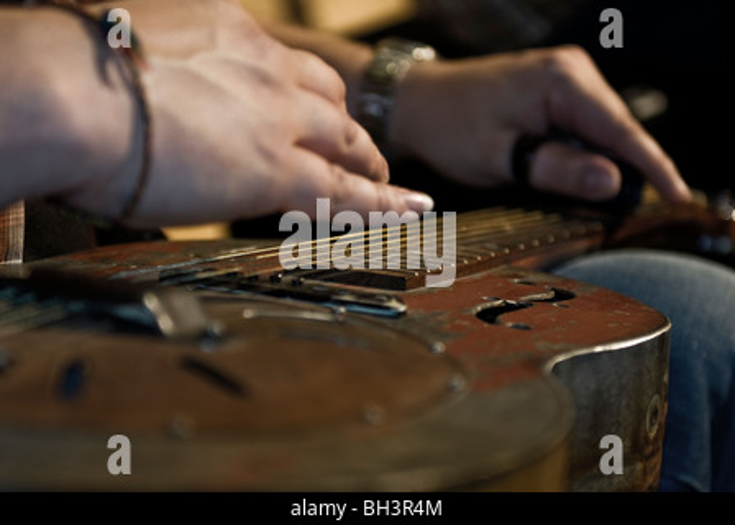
How much distance separates the camera from the wristwatch located at x=388, y=81 (cm)? 76.4cm
